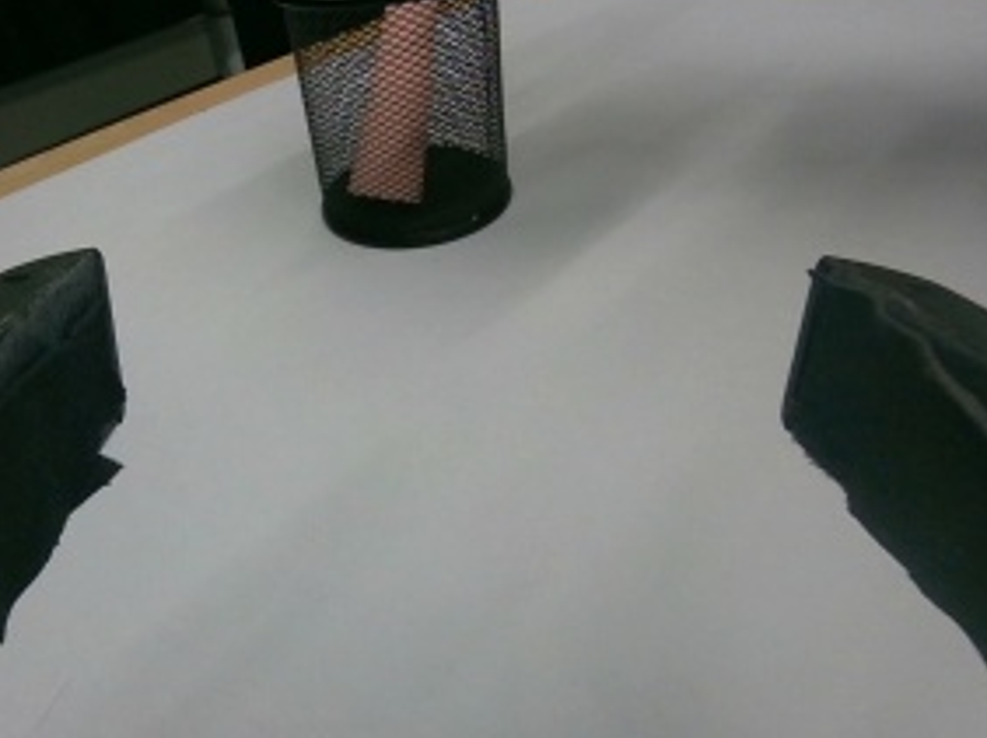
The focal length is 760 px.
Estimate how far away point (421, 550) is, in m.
0.188
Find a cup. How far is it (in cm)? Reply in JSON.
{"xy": [397, 47], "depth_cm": 26.1}
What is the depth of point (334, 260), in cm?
30.6
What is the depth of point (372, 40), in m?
0.260
